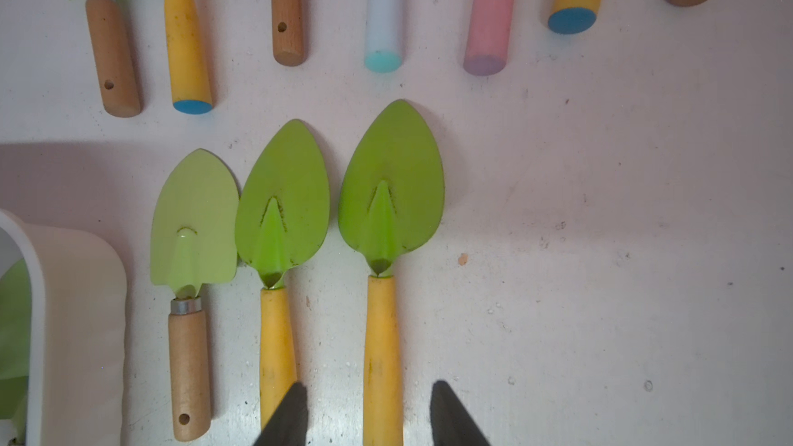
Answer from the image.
Query: Give me the in-plane correction for aiming the gripper at the shovel at pixel <198, 201>. Answer in a sentence.
Result: To center the shovel at pixel <198, 201> on the tool axis, the gripper moves 12.5 centimetres left and 0.2 centimetres up.
Query: Give me the in-plane correction for aiming the gripper at the green blade at pixel <392, 194>. Answer in a sentence.
Result: To center the green blade at pixel <392, 194> on the tool axis, the gripper moves 1.4 centimetres right and 1.9 centimetres up.
Query: Quick sanity check: is the yellow handle at pixel <383, 375> closer than 20 centimetres to the end effector tips? Reply YES or NO.
Result: YES
Query: Let me know the depth of the green blade at pixel <392, 194>. Answer in a sentence.
Result: Measured from the camera, the green blade at pixel <392, 194> is 18.9 centimetres away.
Query: Please estimate how far the shovel at pixel <198, 201> lies ahead of the gripper tips along its pointing axis. Answer in a sentence.
Result: The along-axis distance from the fingertips to the shovel at pixel <198, 201> works out to 14.4 centimetres.
